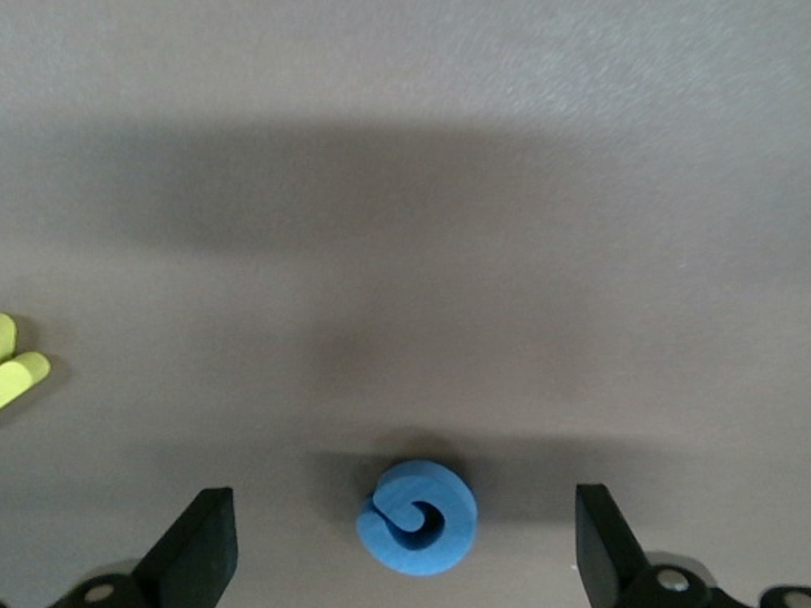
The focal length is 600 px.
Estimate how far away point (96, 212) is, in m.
0.151
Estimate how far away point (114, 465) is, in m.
0.169
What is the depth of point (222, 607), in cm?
18.0
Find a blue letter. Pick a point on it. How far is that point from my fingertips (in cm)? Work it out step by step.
Where the fingertips would meet: at (405, 499), depth ≈ 16.4 cm
Blue letter: at (418, 519), depth ≈ 16.2 cm
Ahead = object depth - fingertip depth = 16.2 - 16.4 = -0.2 cm
Right of the fingertips ≈ 0.4 cm
Down from the fingertips ≈ 0.5 cm
Straight-line distance = √(ahead² + right² + down²) = √((-0.2)² + 0.4² + 0.5²) = 0.7 cm
